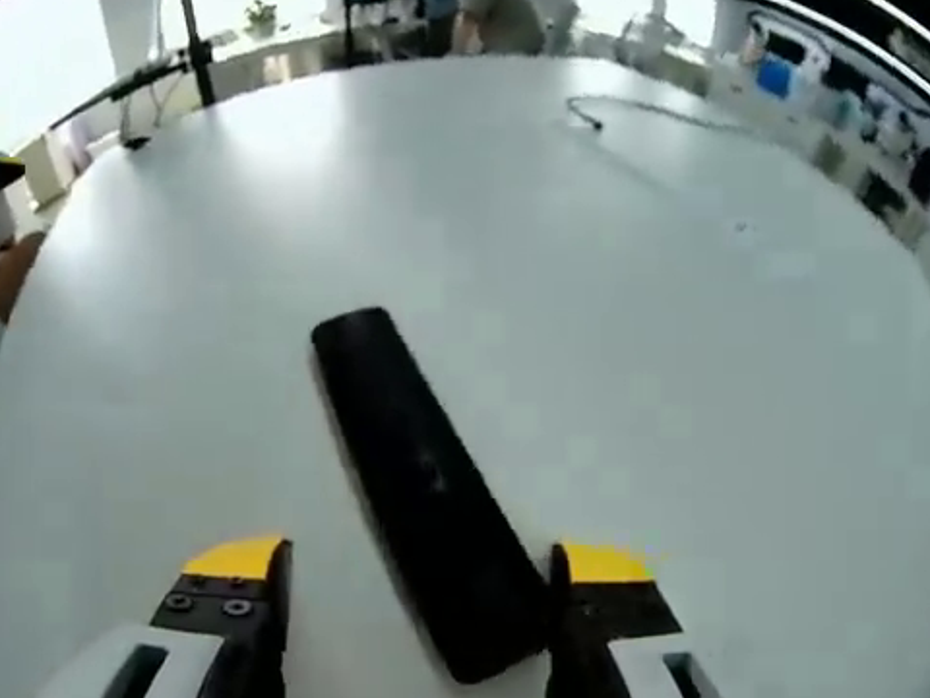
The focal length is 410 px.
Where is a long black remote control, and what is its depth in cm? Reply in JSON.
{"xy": [479, 594], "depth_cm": 10.0}
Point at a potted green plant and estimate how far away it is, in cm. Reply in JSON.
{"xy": [260, 16], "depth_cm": 188.6}
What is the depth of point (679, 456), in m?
0.140
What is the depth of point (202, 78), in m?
0.654
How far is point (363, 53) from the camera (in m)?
1.686
